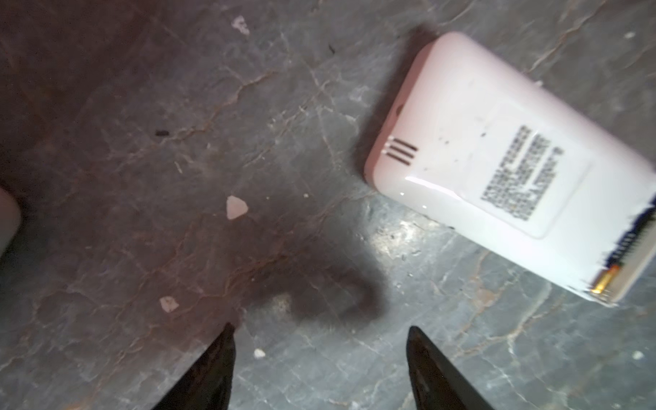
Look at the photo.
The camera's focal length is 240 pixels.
How far is the spot at (308, 93) from where the picture was taken? [inches]
Answer: 3.5 inches, roughly.
Need the farther of the spot at (503, 33) and the spot at (593, 359) from the camera.
Answer: The farther one is the spot at (593, 359).
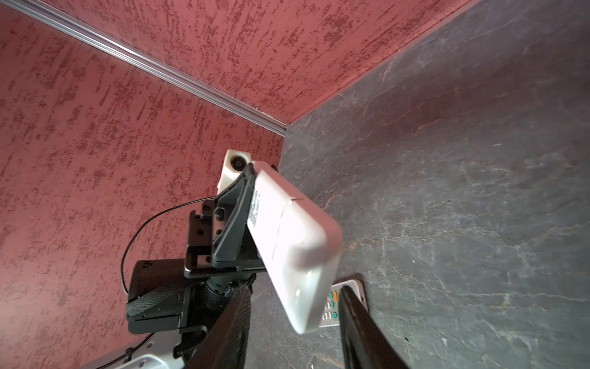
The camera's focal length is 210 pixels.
How far is the spot at (200, 348) from where the picture was taken? [inches]
Answer: 2.4 inches, roughly.
Need the farther of the spot at (238, 26) and the spot at (273, 240) from the camera.
Answer: The farther one is the spot at (238, 26).
